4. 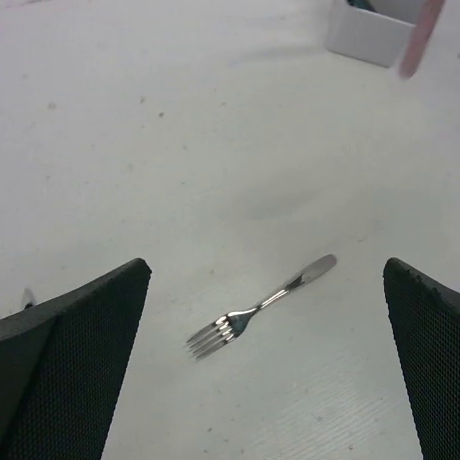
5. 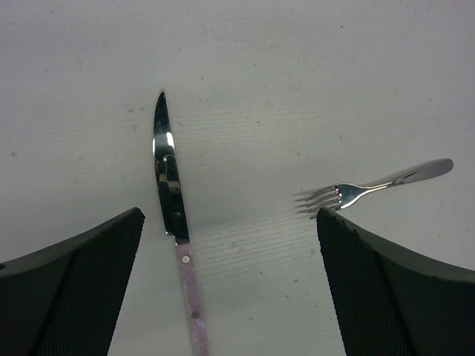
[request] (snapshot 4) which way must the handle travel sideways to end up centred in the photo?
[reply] Left.
